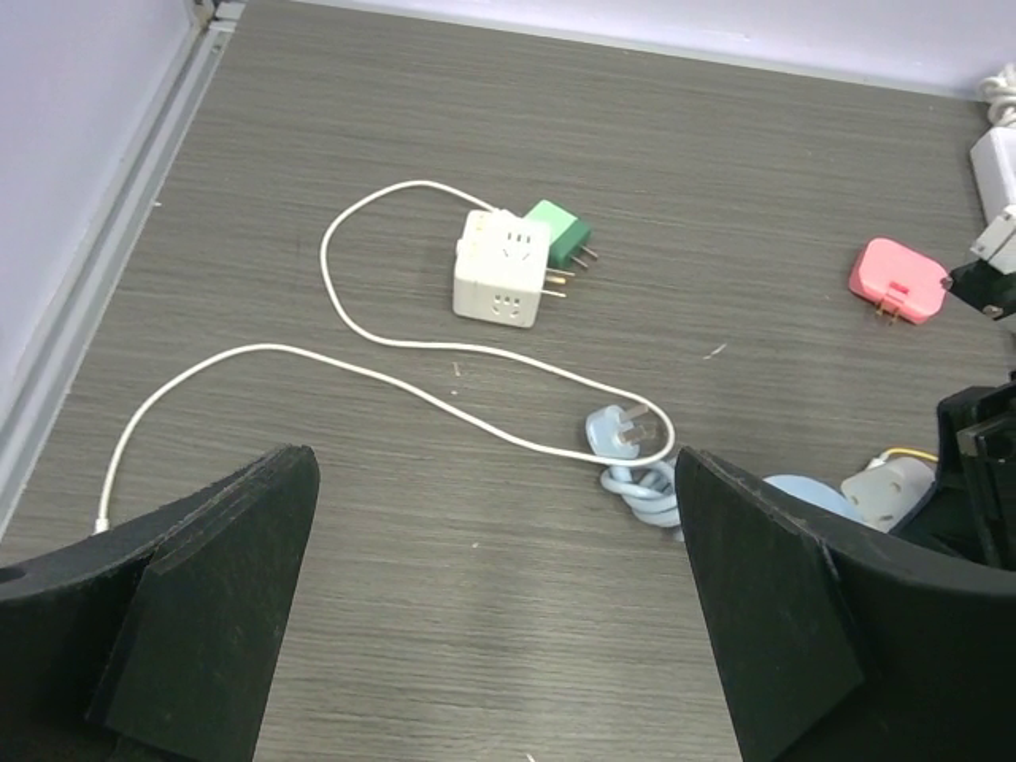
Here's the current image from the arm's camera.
What does the white rectangular plug at (502, 253) measure across? Answer: 5.8cm.
